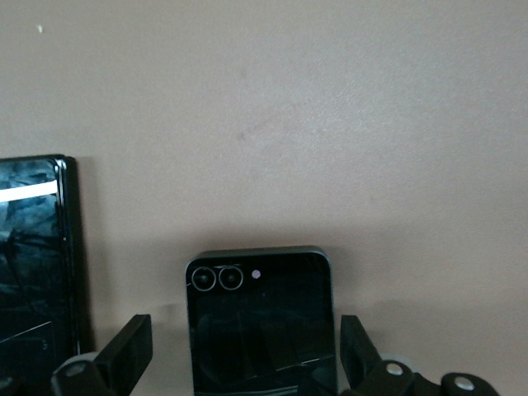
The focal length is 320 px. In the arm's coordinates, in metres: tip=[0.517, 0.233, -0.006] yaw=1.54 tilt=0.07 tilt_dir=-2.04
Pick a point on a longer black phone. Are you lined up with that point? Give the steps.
Longer black phone: pixel (37, 256)
Going straight down, the gripper lands at: (246, 322)
Error right in the picture ≈ -0.104 m
Error up in the picture ≈ 0.037 m
Picture right, in the arm's axes = (cos(yaw), sin(yaw)) = (cos(1.54), sin(1.54)) = (0.031, 1.000)
Picture up, in the arm's axes = (-sin(yaw), cos(yaw)) = (-1.000, 0.031)
Move = error right × picture right + error up × picture up = -0.104 × (0.031, 1.000) + 0.037 × (-1.000, 0.031) = (-0.040, -0.103) m
Target = tip + move = (0.517, 0.233) + (-0.040, -0.103) = (0.477, 0.130) m
Length of the move = √((-0.040)² + (-0.103)²) = 0.110 m
Lined up (within 0.02 m)? 0.110 ≥ 0.02, so no
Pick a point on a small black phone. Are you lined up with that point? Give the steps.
Small black phone: pixel (260, 321)
Going straight down, the gripper lands at: (246, 322)
Error right in the picture ≈ 0.008 m
Error up in the picture ≈ 0.006 m
Picture right, in the arm's axes = (cos(yaw), sin(yaw)) = (cos(1.54), sin(1.54)) = (0.031, 1.000)
Picture up, in the arm's axes = (-sin(yaw), cos(yaw)) = (-1.000, 0.031)
Move = error right × picture right + error up × picture up = 0.008 × (0.031, 1.000) + 0.006 × (-1.000, 0.031) = (-0.006, 0.008) m
Target = tip + move = (0.517, 0.233) + (-0.006, 0.008) = (0.511, 0.241) m
Length of the move = √((-0.006)² + 0.008²) = 0.010 m
Lined up (within 0.02 m)? 0.010 < 0.02, so yes
